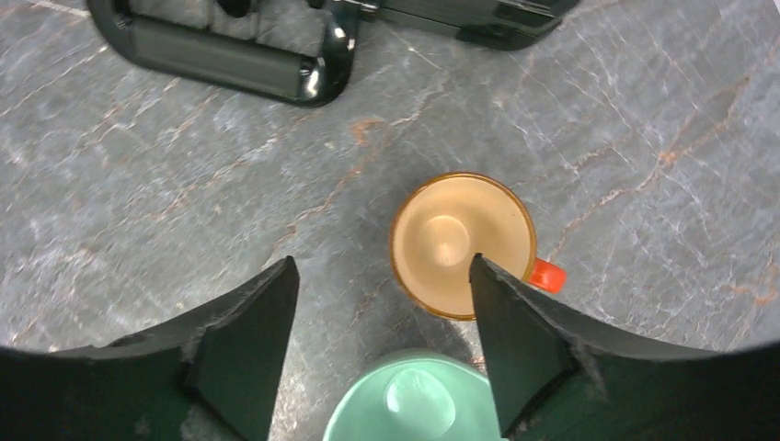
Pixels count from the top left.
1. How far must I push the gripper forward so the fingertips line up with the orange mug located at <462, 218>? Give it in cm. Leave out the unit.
5.2
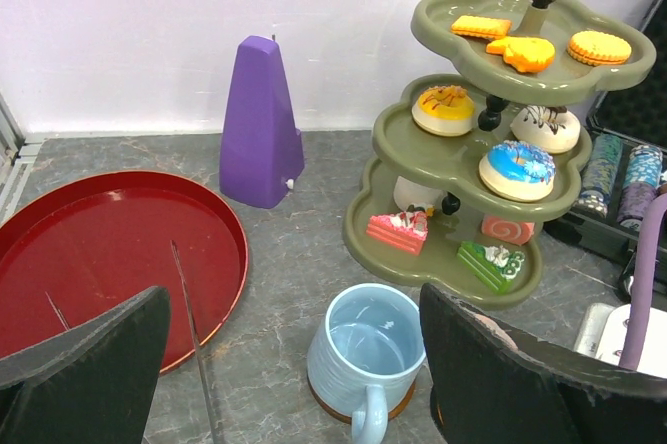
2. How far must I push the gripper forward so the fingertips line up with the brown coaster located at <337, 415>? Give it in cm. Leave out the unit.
4.9
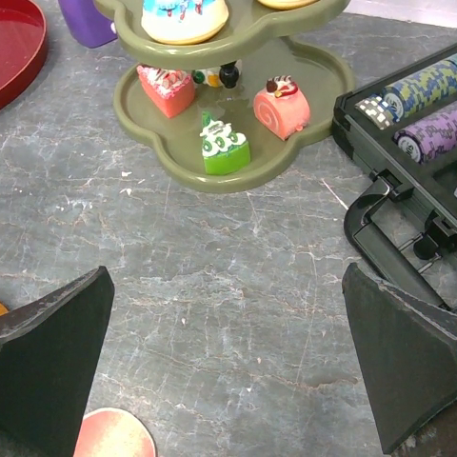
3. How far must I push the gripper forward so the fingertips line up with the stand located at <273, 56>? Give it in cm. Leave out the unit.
41.2
